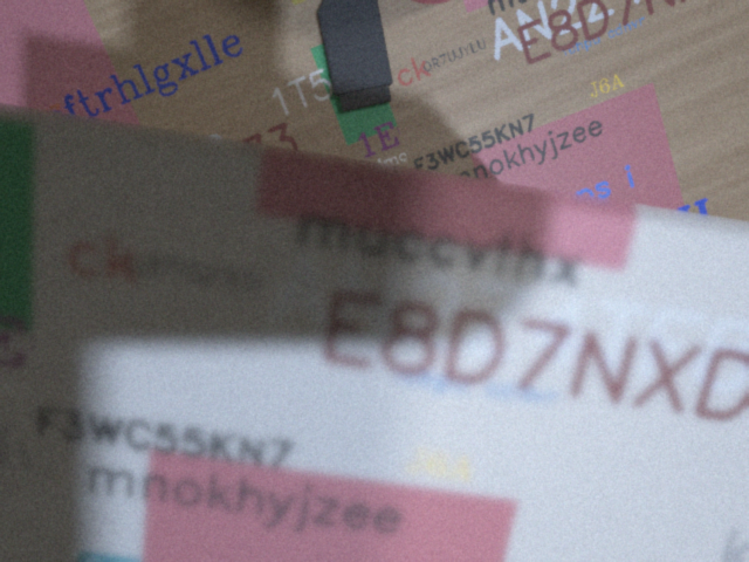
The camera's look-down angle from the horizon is 78 degrees.
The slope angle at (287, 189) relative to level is 0 degrees.
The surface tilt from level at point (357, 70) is 0 degrees.
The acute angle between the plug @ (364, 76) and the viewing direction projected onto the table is 12 degrees.
